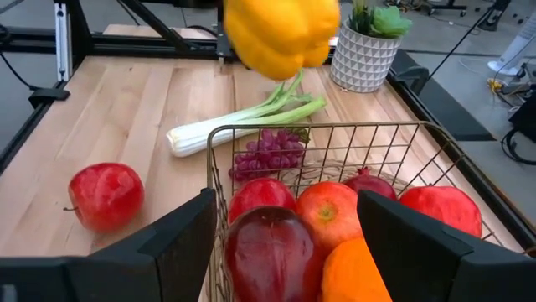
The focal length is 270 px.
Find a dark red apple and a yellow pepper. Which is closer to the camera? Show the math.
Dark red apple: at (274, 258), depth ≈ 19.0 cm
Yellow pepper: at (280, 30), depth ≈ 16.5 cm
Compare the depths: 16.5 < 19.0
Closer to the camera: yellow pepper
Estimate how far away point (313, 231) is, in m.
0.224
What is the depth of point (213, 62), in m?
0.647
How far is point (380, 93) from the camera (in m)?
0.631
